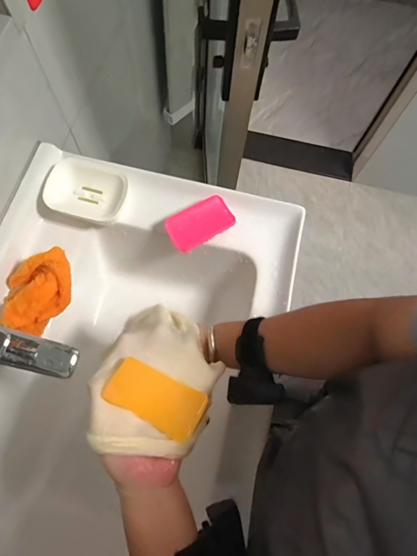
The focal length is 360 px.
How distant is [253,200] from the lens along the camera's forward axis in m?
0.644

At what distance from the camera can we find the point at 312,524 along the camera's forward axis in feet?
0.880

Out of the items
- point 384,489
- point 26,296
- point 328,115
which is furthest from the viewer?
point 328,115

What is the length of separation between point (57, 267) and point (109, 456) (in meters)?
0.330

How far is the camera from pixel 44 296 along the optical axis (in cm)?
57.2

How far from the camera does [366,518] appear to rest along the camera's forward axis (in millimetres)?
232

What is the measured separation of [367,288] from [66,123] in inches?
47.27

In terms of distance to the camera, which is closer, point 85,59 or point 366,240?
point 85,59

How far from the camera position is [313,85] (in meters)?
1.914

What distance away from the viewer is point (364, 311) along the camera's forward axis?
0.412 m

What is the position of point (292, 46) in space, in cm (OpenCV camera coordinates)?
(40.3, -111.4, 174.6)

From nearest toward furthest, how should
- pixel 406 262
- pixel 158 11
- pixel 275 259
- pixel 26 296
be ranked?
pixel 26 296, pixel 275 259, pixel 158 11, pixel 406 262

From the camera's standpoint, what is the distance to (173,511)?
13.75 inches

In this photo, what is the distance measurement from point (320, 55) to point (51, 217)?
5.561 feet

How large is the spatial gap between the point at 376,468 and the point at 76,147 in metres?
0.767

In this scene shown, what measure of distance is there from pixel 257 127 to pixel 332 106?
1.437 ft

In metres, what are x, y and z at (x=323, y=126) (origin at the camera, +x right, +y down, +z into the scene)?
(0.554, -0.733, 1.752)

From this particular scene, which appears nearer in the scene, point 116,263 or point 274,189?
point 116,263

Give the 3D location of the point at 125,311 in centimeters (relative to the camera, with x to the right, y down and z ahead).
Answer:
(-16.6, 6.8, 72.4)

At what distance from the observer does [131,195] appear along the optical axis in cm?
63.8

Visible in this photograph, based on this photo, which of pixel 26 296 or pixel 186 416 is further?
pixel 26 296

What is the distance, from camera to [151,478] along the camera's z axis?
356 mm

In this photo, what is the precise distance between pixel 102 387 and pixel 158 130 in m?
1.132
